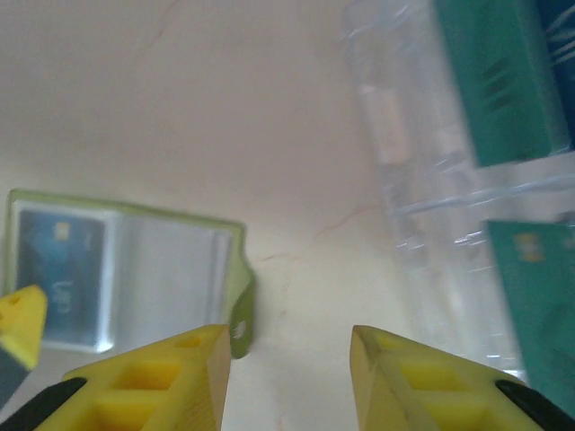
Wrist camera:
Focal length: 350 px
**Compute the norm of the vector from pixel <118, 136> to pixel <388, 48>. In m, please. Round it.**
They're about 0.18m apart.

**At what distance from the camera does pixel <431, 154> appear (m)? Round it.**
Somewhere near 0.18m.

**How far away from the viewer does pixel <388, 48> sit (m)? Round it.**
0.18m.

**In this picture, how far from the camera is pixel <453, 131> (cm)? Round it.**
About 18cm.

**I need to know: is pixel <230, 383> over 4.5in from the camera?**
yes

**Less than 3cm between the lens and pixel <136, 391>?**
no

